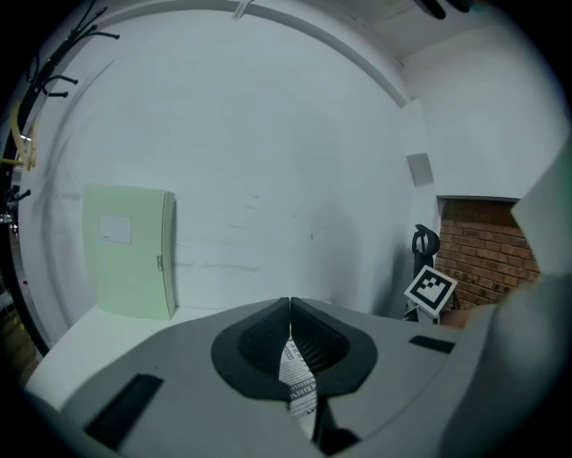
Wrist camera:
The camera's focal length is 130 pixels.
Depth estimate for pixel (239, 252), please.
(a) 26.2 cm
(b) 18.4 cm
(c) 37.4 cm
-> (c) 37.4 cm
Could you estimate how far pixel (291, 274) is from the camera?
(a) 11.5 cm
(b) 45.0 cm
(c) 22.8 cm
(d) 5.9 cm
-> (b) 45.0 cm
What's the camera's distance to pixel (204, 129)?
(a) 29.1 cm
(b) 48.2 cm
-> (a) 29.1 cm
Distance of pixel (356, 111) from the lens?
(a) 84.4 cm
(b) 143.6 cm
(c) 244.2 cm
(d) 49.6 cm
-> (d) 49.6 cm
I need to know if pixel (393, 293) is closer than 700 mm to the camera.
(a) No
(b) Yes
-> (a) No
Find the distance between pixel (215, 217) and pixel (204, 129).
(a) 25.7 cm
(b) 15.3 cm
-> (a) 25.7 cm
